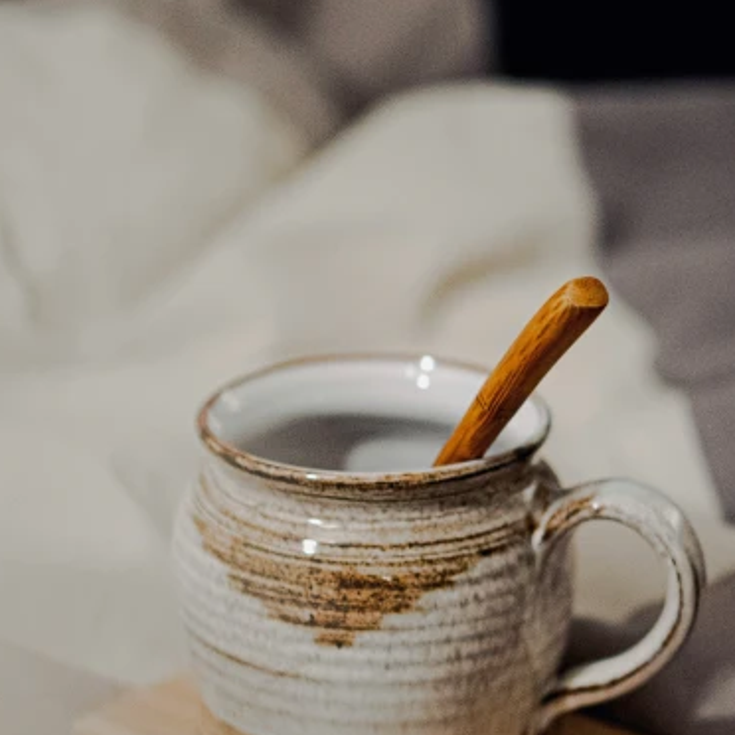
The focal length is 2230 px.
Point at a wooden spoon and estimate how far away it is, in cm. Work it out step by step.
Position in the image: (524, 366)
Edge pixels: (445, 465), (597, 279)
Span in pixels = √((597 - 445)² + (465 - 279)²) = 240 px
Real span ≈ 5.7 cm
Depth = focal length × real span / span in pixels = 2230 × 5.7 / 240 = 53.0 cm
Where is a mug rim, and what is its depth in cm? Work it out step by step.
Position in the image: (362, 477)
Edge pixels: (196, 425), (544, 441)
Span in pixels = √((544 - 196)² + (441 - 425)²) = 348 px
Real span ≈ 8.1 cm
Depth = focal length × real span / span in pixels = 2230 × 8.1 / 348 = 51.9 cm
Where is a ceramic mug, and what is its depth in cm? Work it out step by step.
Position in the image: (392, 589)
Edge pixels: (186, 498), (621, 692)
Span in pixels = √((621 - 186)² + (692 - 498)²) = 476 px
Real span ≈ 11.4 cm
Depth = focal length × real span / span in pixels = 2230 × 11.4 / 476 = 53.4 cm
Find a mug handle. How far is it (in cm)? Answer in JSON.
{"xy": [674, 603], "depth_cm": 53.9}
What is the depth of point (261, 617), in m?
0.529
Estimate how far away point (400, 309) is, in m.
0.728
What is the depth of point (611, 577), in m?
0.614
